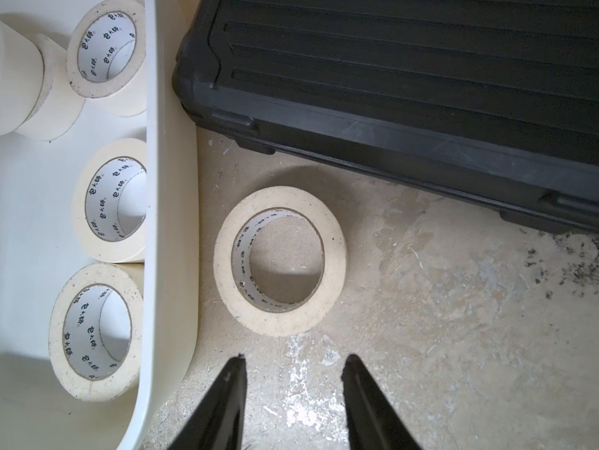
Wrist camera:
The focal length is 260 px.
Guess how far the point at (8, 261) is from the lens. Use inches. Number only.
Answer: 12.3
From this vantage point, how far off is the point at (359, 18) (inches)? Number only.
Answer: 7.0
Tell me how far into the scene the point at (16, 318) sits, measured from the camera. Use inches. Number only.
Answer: 11.8
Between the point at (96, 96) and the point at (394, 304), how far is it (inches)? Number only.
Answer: 14.1
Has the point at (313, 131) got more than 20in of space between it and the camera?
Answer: no
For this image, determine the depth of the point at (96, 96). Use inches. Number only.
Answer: 10.5
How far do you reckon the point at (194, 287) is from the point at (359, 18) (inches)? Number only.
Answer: 9.4
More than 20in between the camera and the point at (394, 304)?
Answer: no
